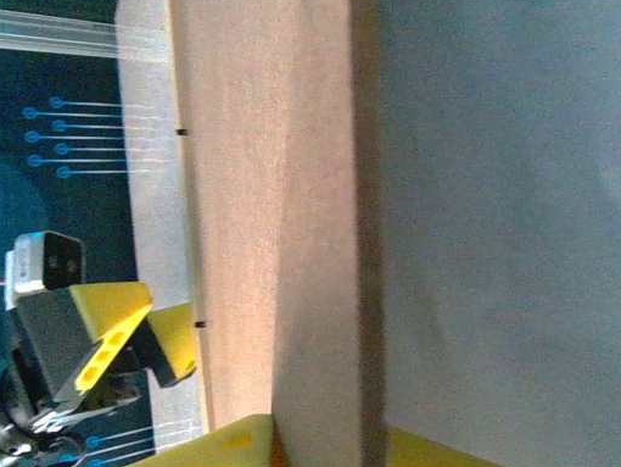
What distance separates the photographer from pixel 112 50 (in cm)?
77.5

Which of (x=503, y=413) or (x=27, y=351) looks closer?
(x=503, y=413)

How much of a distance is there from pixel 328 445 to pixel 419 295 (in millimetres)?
106

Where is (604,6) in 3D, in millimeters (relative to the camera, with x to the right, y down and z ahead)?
(63, -48, 104)

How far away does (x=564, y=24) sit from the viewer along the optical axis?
4.42 inches

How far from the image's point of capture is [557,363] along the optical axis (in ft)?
0.38

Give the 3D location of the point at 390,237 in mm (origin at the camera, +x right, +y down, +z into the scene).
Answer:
(29, 1, 172)

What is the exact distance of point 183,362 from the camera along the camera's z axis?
0.35 m

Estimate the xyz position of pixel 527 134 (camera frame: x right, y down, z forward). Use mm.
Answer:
(55, -25, 122)

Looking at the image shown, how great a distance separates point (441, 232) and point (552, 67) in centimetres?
5.5

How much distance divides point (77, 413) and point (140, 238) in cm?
43.3

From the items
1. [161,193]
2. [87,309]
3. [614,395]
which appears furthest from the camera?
[161,193]

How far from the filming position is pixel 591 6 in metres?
0.11

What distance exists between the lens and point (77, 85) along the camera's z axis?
768 millimetres

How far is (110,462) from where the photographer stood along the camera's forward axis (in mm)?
740

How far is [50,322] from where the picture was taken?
0.802ft

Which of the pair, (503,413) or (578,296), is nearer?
(578,296)

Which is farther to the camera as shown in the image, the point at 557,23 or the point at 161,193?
the point at 161,193

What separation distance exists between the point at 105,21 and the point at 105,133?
0.559 feet

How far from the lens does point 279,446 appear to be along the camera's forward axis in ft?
0.26

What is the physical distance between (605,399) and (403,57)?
0.12 metres

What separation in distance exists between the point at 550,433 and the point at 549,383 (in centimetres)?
1.3

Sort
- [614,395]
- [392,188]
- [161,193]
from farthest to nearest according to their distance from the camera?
1. [161,193]
2. [392,188]
3. [614,395]
